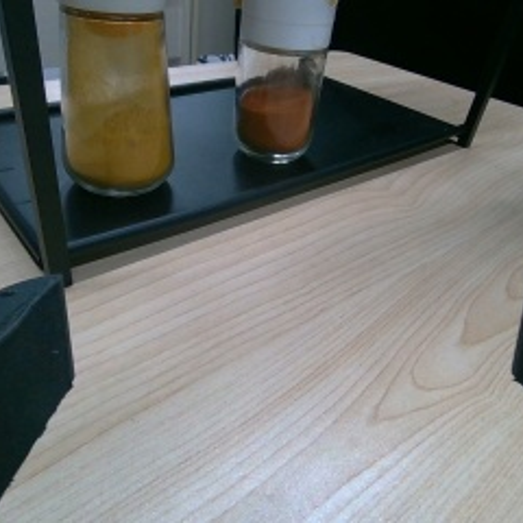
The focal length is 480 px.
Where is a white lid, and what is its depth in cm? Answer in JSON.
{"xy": [284, 25], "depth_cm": 32.1}
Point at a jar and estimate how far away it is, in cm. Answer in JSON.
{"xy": [118, 147], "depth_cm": 28.9}
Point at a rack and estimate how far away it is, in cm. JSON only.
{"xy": [201, 201], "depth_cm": 32.2}
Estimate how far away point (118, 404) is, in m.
0.20
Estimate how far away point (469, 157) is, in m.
0.46
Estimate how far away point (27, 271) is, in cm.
26.4
